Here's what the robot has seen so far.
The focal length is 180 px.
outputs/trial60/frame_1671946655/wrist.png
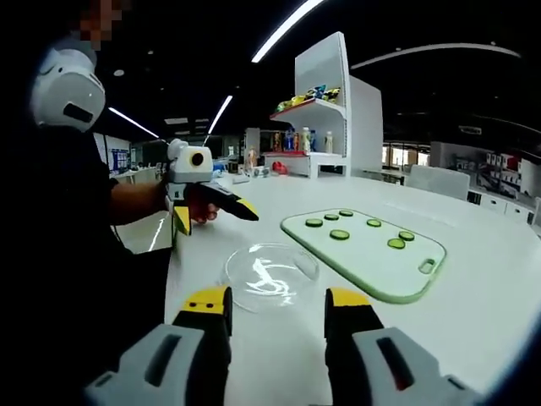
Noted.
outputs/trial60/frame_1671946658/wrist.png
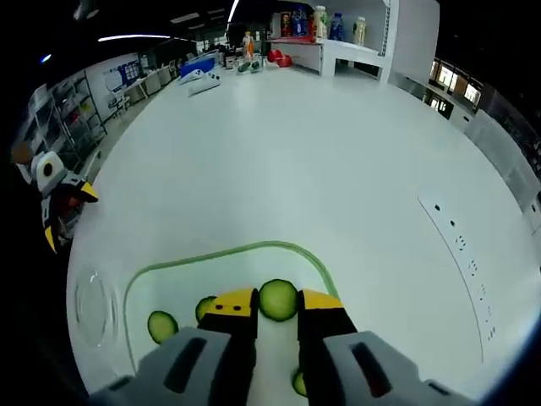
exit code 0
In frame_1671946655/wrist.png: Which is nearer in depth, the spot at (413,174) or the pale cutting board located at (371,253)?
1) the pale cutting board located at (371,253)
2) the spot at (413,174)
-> 1
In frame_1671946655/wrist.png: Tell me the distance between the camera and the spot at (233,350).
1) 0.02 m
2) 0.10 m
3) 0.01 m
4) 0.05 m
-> 2
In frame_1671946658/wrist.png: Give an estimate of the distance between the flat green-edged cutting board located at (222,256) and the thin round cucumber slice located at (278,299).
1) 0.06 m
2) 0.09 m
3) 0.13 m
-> 1
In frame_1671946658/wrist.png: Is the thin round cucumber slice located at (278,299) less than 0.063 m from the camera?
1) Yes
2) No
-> 2
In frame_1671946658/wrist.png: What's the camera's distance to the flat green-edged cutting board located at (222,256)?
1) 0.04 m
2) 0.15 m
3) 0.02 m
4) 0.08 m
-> 2
